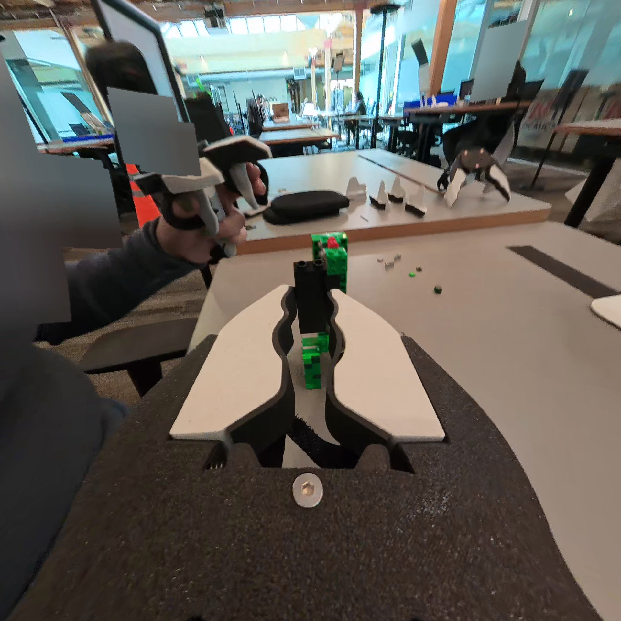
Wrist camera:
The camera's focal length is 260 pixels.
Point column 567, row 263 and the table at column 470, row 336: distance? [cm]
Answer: 29.4 cm.
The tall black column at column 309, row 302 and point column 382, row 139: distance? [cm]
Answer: 598.0 cm.
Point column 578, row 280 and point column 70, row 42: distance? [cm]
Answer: 776.4 cm.
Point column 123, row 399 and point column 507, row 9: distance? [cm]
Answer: 738.9 cm.
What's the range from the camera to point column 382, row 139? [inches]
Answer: 195.4 in.
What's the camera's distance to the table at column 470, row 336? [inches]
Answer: 12.9 in.
